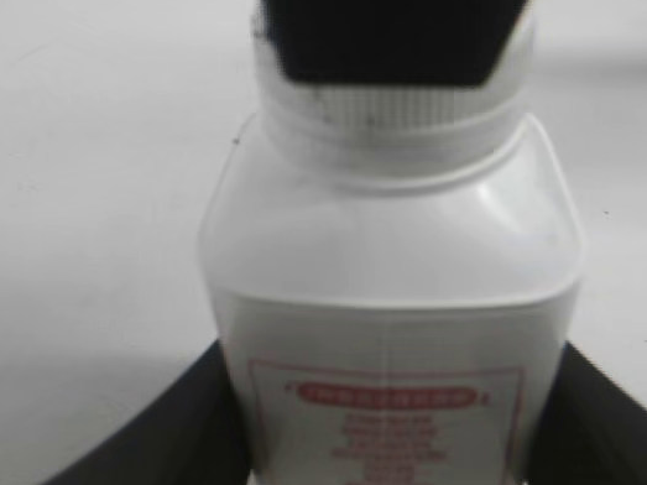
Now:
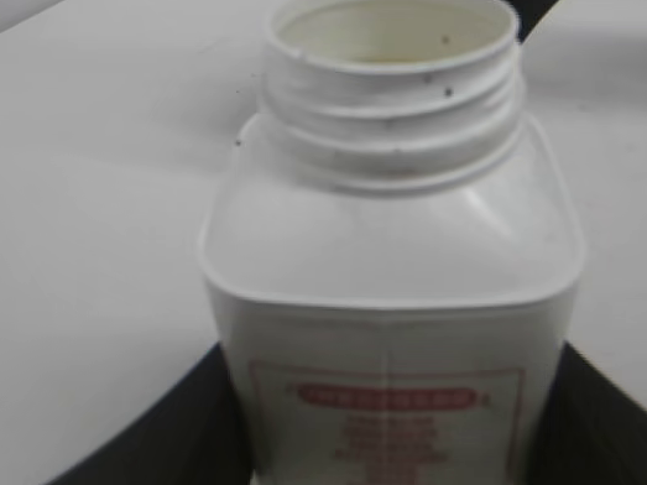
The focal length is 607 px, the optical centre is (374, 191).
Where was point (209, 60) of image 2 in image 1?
[30, 59]
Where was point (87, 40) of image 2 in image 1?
out of view
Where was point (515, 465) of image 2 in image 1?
on the gripper
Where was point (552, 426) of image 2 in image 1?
on the gripper
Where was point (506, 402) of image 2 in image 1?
on the gripper
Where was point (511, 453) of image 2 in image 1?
on the gripper
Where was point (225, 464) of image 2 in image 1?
on the gripper
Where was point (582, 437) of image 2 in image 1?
on the gripper
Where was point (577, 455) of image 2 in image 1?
on the gripper
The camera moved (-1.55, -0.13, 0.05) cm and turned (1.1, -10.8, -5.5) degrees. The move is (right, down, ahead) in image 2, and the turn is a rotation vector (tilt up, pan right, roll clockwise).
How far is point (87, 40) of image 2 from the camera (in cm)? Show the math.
Same point in image 1: out of view, so can't triangulate
Estimated depth: about 38.0 cm
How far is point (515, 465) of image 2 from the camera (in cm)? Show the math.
Same point in image 1: it moves with the camera, so can't triangulate
Estimated depth: about 9.8 cm
